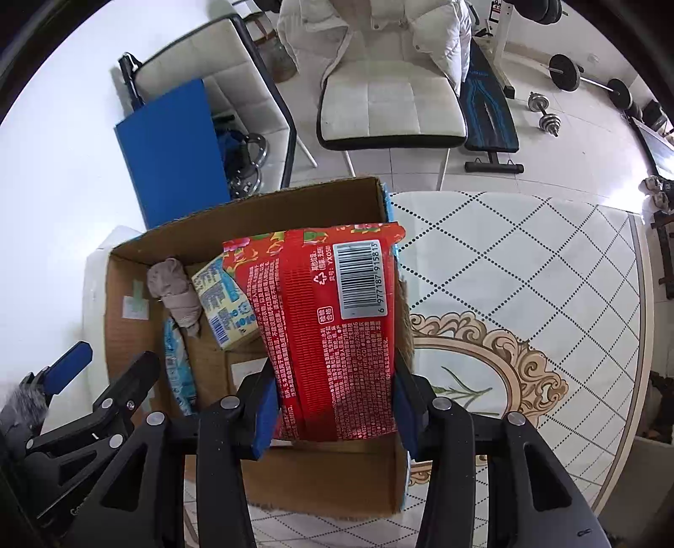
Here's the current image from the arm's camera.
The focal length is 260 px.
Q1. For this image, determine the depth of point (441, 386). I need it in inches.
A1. 9.8 inches

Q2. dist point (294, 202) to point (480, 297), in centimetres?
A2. 21.2 centimetres

